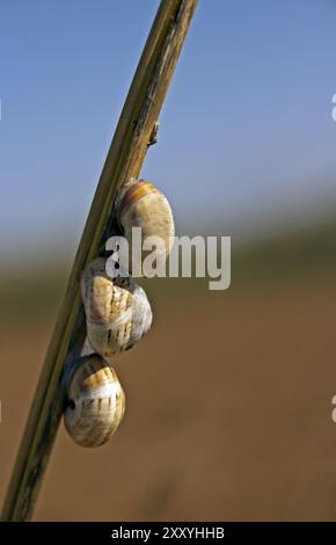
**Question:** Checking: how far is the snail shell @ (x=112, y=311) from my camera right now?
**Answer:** The snail shell @ (x=112, y=311) sits about 16.9 centimetres away.

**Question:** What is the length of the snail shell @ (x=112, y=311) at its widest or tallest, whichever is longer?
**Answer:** Around 1.5 centimetres long.

